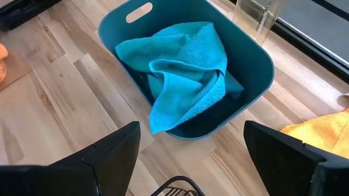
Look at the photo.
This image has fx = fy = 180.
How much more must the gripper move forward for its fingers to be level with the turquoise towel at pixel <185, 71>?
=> Roughly 15.9 cm ahead of the tips.
